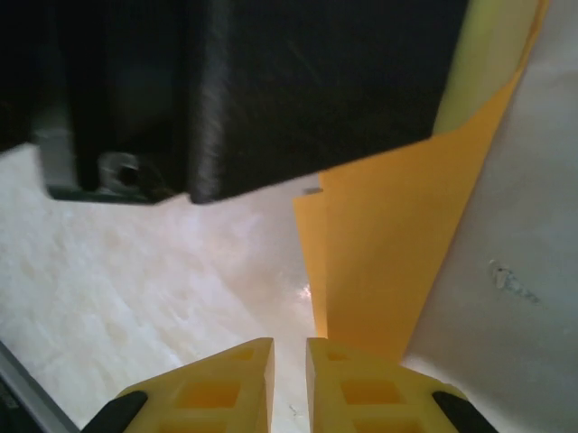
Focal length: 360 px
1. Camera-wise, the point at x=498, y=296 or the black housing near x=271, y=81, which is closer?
black housing near x=271, y=81
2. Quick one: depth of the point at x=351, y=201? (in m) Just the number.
0.100
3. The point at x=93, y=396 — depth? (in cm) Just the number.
22.0
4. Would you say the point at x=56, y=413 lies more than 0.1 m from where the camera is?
yes
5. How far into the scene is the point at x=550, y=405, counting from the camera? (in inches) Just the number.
3.2
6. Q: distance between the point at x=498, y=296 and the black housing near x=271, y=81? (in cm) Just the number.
7.4
